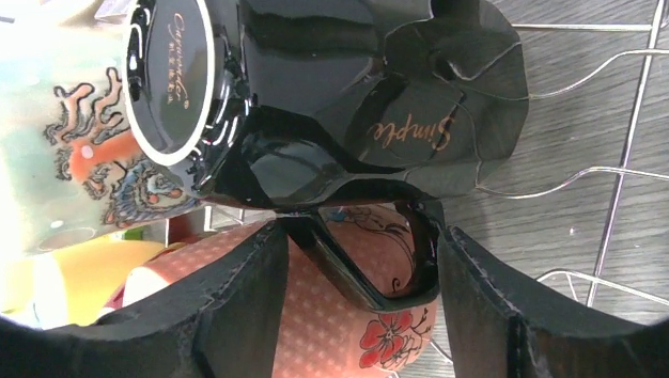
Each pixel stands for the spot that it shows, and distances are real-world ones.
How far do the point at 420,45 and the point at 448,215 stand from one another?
137 mm

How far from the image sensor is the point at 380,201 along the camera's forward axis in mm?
141

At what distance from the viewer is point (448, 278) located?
0.130 meters

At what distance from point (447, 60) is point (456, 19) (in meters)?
0.016

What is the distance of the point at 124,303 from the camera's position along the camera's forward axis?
0.542 ft

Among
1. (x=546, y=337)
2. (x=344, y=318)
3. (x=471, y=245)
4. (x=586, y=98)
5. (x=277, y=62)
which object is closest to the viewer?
(x=546, y=337)

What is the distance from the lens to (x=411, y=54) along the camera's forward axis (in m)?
0.121

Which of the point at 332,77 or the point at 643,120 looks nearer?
the point at 332,77

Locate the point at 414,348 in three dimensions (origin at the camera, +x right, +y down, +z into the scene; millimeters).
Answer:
(33, 66, 191)

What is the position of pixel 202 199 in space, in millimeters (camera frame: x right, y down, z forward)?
(-32, 2, 115)

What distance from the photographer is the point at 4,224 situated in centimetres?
14.4

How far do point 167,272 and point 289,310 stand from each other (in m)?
0.040

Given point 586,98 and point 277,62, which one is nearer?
point 277,62

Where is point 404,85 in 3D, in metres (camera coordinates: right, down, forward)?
(0.019, -0.027, 0.120)

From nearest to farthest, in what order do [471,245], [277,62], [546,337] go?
[546,337]
[277,62]
[471,245]

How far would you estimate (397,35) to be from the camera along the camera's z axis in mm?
117

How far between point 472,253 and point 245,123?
0.207 feet

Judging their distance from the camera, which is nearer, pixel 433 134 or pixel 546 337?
pixel 546 337

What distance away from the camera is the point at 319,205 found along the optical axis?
0.125 meters

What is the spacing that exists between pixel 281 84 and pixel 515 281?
0.064m

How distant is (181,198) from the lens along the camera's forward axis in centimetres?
17.9

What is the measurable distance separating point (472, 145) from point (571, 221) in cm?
8.2

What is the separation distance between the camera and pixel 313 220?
0.136 meters
